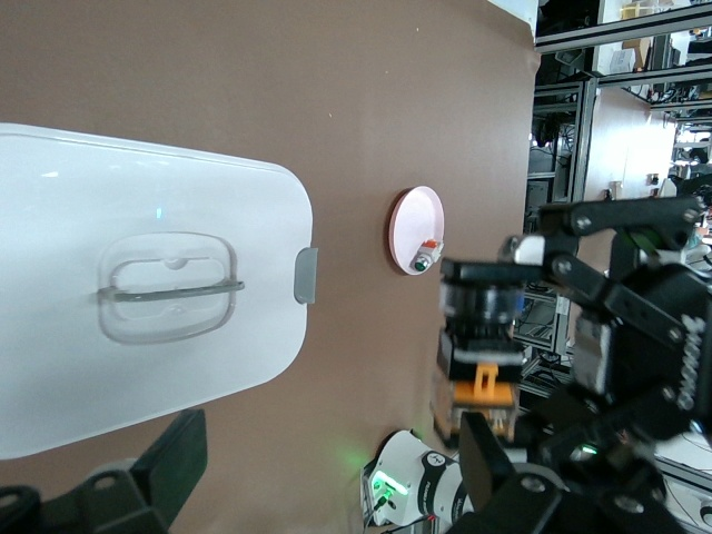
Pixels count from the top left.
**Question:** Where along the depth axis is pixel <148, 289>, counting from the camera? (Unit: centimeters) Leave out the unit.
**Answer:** 36.1

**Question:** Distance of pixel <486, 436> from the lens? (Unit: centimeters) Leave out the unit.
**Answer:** 12.9

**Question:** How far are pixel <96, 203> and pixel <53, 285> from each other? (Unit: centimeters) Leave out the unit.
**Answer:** 6.7

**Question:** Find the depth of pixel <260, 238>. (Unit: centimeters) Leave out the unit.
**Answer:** 43.9

